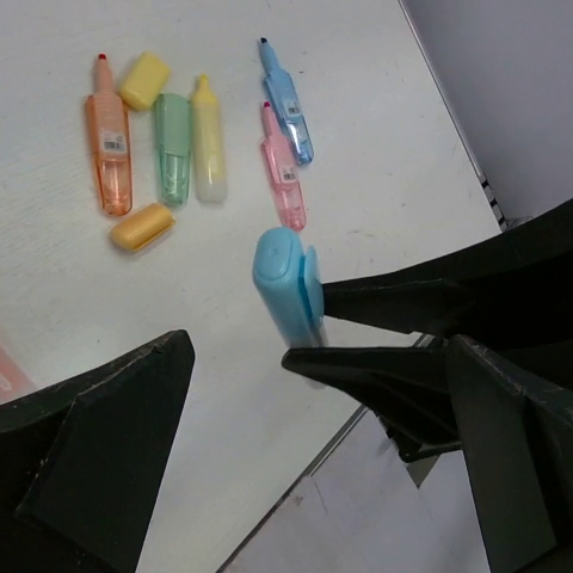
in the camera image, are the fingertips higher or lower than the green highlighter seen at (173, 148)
lower
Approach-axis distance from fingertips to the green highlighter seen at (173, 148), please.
about 226 mm
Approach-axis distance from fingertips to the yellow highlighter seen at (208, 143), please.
about 243 mm
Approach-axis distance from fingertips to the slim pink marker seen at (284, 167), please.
about 265 mm
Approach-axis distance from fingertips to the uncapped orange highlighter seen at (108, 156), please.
about 195 mm
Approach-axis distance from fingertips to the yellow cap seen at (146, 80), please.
about 252 mm
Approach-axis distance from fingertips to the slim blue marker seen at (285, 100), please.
about 316 mm
